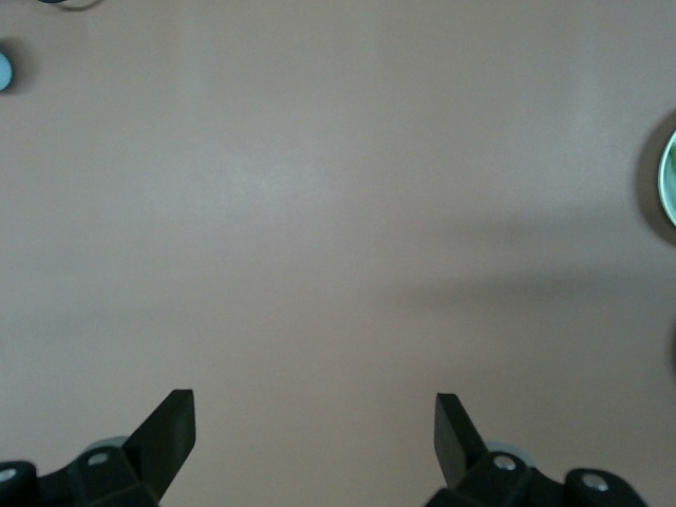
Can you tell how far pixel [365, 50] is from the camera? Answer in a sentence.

It's roughly 20.2 in from the lens.

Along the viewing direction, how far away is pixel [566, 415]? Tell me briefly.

21.6 in or so.

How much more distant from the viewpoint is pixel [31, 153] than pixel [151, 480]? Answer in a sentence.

Depth difference is 17.6 in.

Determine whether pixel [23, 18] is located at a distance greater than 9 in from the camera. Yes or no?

Yes

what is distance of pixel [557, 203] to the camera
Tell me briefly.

20.3 in, roughly.

